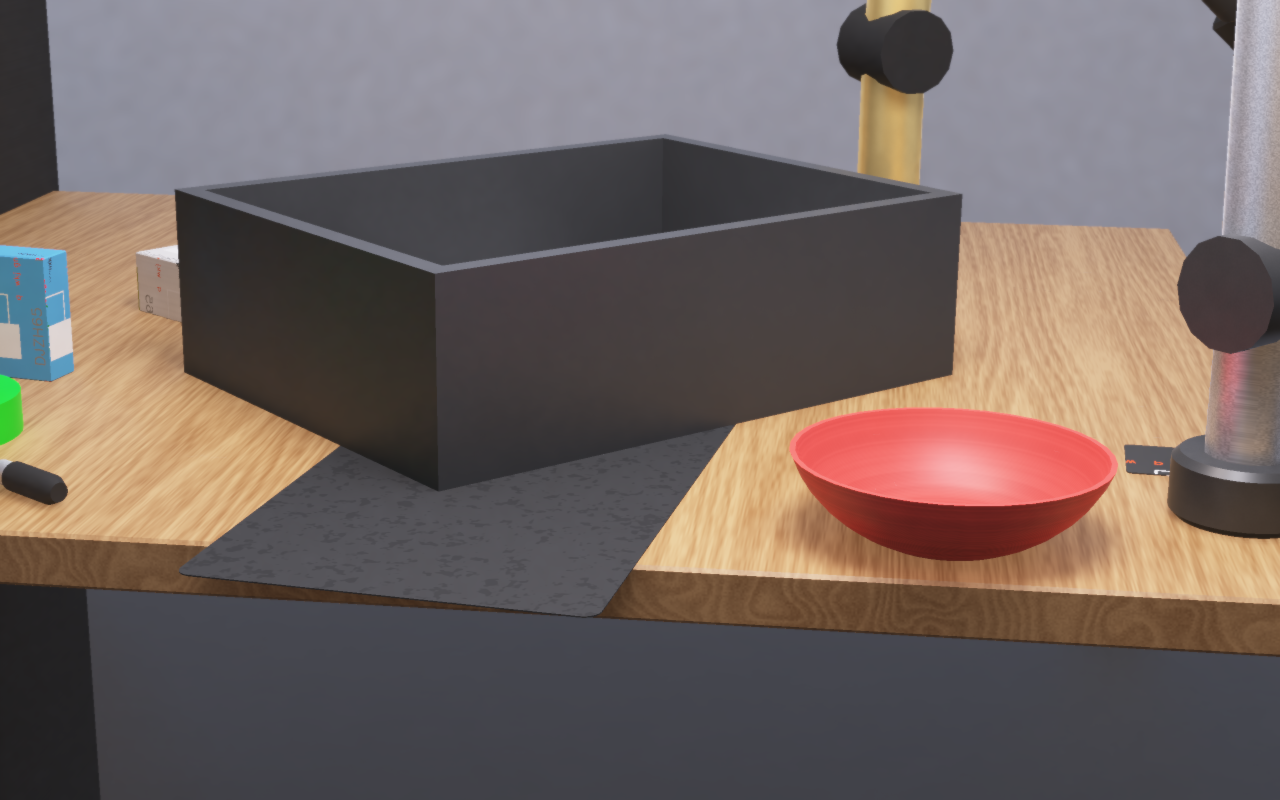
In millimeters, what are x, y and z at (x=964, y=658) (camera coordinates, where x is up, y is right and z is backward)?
(-328, 412, -2611)

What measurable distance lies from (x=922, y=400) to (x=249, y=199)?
0.447 metres

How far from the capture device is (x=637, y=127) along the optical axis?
4.210 metres

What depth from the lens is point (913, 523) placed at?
3.195 ft

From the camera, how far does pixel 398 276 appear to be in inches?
43.37

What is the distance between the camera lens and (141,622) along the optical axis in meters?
2.695

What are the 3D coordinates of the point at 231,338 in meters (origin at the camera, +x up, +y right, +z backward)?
(0.038, -0.252, -1.270)

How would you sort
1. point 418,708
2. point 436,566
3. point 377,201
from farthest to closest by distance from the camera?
point 418,708, point 377,201, point 436,566

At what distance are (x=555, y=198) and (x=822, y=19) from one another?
2.817m

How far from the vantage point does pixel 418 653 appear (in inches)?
102.65

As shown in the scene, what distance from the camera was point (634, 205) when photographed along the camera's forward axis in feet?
4.976

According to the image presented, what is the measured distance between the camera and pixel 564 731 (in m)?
2.393

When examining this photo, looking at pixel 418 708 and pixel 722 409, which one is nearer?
pixel 722 409

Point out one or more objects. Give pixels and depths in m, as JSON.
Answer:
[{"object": "bowl", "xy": [952, 473], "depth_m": 1.101}]

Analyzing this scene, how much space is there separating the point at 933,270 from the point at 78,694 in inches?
44.38

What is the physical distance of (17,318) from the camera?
1302 mm

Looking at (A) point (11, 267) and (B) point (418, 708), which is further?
(B) point (418, 708)

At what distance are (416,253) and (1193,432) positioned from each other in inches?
20.82
